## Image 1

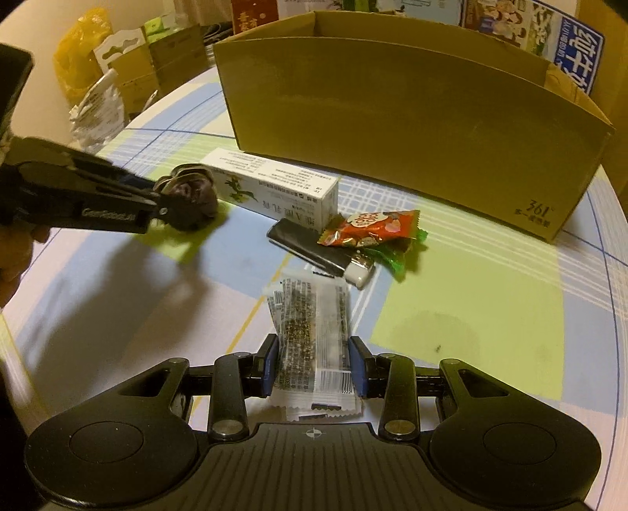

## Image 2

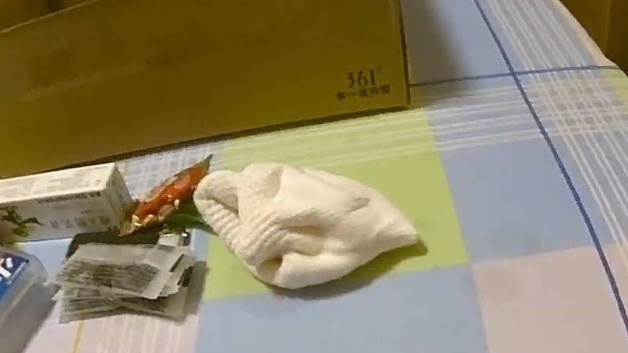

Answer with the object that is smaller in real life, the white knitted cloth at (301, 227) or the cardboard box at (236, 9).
The white knitted cloth
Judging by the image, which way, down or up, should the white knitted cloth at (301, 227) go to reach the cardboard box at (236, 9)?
Up
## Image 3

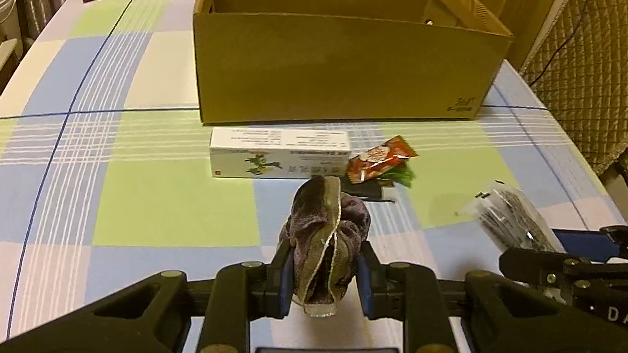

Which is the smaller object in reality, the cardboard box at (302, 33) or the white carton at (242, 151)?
The white carton
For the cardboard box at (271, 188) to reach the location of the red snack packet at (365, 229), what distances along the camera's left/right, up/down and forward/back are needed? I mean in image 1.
Right 66 mm, then down 34 mm, then back 20 mm
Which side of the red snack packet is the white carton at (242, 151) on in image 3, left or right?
Left
